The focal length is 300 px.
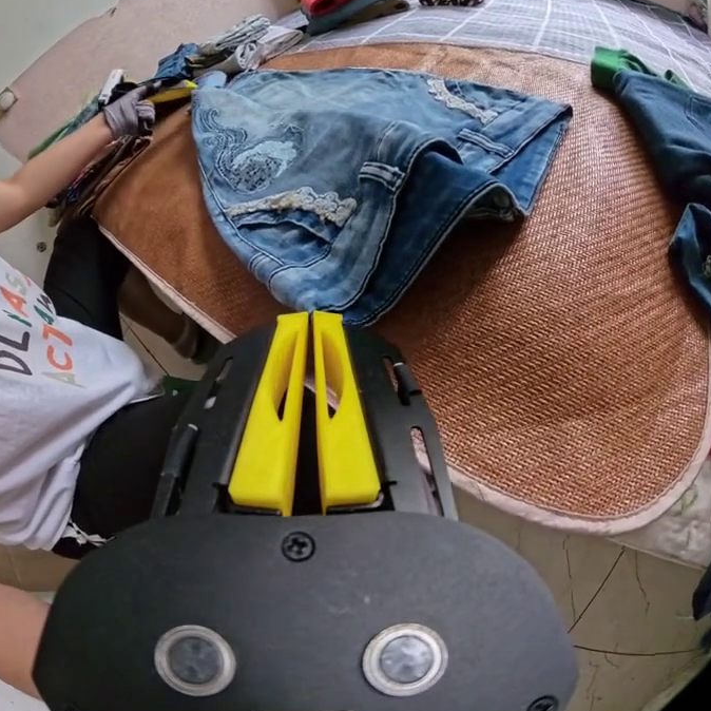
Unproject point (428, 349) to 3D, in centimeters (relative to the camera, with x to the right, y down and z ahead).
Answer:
(7.0, -0.5, 28.2)

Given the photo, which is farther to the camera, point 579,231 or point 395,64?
point 395,64

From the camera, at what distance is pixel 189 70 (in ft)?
2.379

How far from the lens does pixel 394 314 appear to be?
0.303 m

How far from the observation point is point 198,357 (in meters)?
1.122

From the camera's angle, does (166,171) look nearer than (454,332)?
No

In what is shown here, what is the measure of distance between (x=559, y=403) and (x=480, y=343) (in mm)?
91

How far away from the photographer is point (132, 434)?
0.367m

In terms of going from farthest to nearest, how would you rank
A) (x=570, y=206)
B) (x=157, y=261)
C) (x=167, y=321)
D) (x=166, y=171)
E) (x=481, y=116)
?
(x=167, y=321) → (x=166, y=171) → (x=157, y=261) → (x=481, y=116) → (x=570, y=206)

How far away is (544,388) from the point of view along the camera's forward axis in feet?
0.783

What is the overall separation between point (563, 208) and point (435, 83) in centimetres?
38.9

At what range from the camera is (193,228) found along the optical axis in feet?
1.447

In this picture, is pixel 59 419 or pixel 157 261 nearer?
pixel 59 419

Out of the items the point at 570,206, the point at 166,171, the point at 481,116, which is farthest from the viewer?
the point at 166,171

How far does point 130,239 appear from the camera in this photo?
51.6cm

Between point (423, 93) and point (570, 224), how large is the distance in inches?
14.94

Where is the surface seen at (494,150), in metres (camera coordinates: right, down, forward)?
(0.197, -0.268, 0.321)

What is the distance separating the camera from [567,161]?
0.298 metres

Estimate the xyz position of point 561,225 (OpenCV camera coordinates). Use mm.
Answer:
(240, -139, 276)

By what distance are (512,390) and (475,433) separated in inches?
1.95

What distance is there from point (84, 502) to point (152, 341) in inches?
49.91

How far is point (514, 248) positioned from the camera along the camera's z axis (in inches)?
11.21

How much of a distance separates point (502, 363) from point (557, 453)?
0.306 feet
